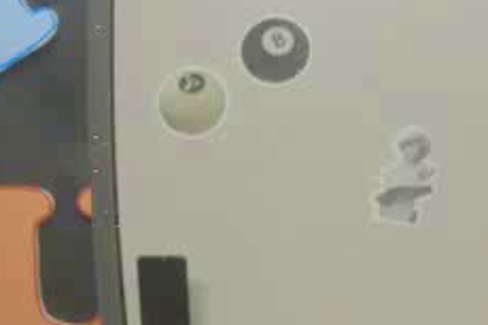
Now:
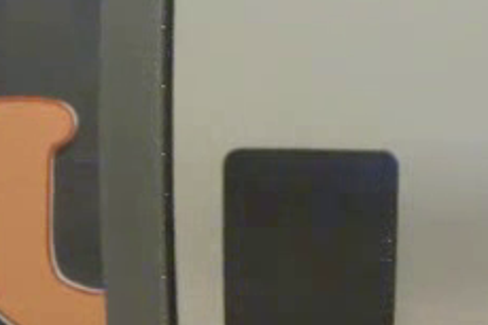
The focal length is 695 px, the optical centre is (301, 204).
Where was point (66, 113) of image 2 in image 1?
[45, 196]
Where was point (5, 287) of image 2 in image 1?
out of view
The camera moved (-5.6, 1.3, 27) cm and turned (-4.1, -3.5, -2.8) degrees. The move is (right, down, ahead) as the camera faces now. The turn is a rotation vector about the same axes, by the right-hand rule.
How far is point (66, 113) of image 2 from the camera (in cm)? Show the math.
Match in image 1: (45, 196)
Lens distortion: too large to triangulate
Estimated depth ≈ 69.6 cm
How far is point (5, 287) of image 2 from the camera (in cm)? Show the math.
Match in image 1: out of view, so can't triangulate
Estimated depth ≈ 70.8 cm
